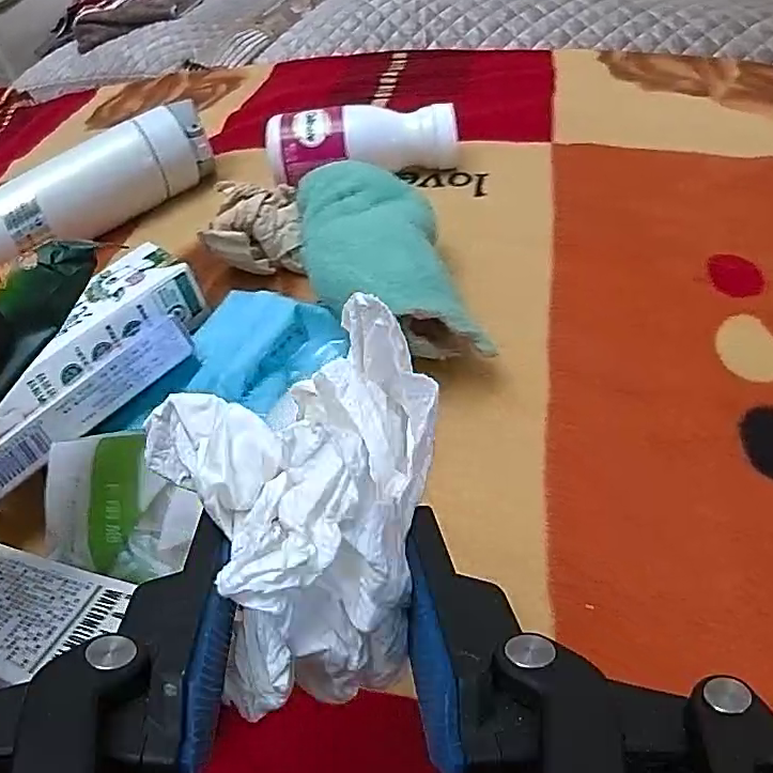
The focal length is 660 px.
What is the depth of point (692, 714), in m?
0.062
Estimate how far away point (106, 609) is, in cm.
18.1
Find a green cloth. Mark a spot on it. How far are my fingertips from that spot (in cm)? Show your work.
Where the fingertips would meet: at (309, 542), depth ≈ 12.9 cm
Green cloth: at (366, 221), depth ≈ 26.9 cm
Ahead = object depth − fingertip depth = 26.9 − 12.9 = 14.0 cm
Right of the fingertips ≈ 2.5 cm
Down from the fingertips ≈ -9.4 cm
Straight-line distance = √(ahead² + right² + down²) = √(14.0² + 2.5² + (-9.4)²) = 17.0 cm
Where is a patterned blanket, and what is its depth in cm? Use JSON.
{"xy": [693, 467], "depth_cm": 19.6}
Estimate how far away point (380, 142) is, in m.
0.357
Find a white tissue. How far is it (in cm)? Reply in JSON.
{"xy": [312, 500], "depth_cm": 9.7}
